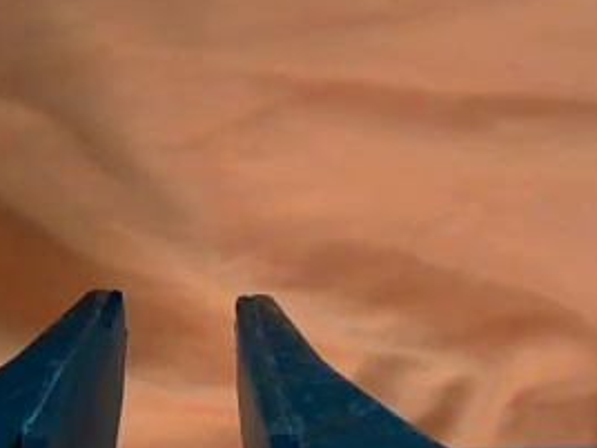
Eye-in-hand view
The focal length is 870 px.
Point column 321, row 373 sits 4.1 inches from the camera.
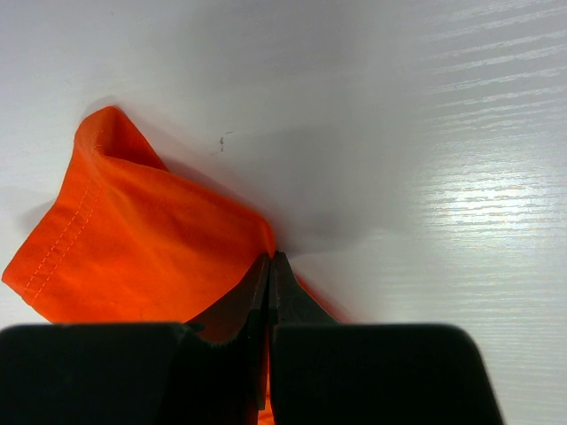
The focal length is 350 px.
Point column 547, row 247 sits 4.8 inches from the camera.
